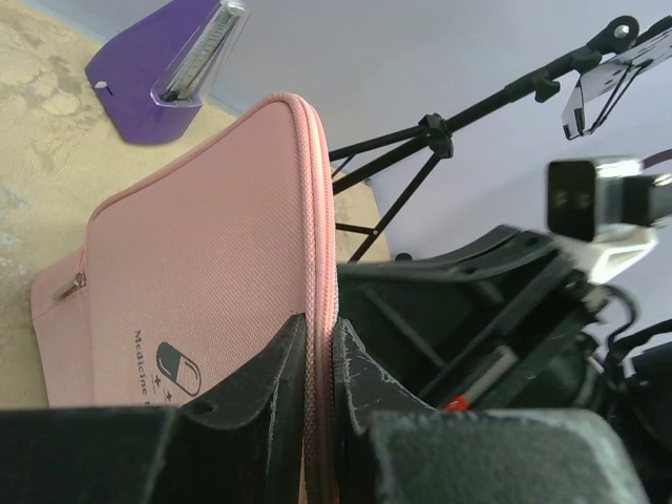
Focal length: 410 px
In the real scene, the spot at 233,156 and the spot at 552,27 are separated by seventy-eight centimetres, point to point.
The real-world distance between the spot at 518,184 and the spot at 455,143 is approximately eighteen centimetres.
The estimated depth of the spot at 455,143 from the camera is ninety-five centimetres.
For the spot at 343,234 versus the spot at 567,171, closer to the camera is the spot at 567,171.
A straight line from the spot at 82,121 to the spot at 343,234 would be forty-nine centimetres long.
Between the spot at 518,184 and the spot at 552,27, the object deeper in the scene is the spot at 518,184.
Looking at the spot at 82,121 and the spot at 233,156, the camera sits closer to the spot at 233,156.
